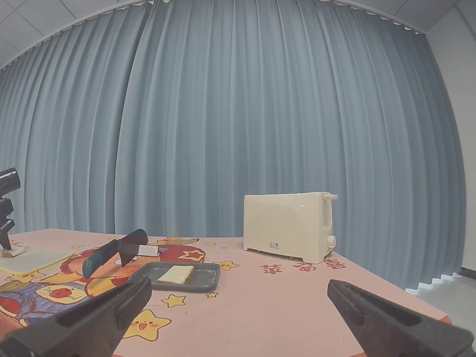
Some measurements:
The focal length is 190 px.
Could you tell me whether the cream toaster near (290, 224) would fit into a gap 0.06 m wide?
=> no
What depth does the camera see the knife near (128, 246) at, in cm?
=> The depth is 39.6 cm.
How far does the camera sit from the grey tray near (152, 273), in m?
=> Looks like 0.338 m.
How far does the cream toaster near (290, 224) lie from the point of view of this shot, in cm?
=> Depth: 42.9 cm.
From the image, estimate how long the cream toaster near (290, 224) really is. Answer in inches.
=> 9.2 in.
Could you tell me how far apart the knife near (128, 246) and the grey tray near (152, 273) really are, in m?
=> Roughly 0.111 m.
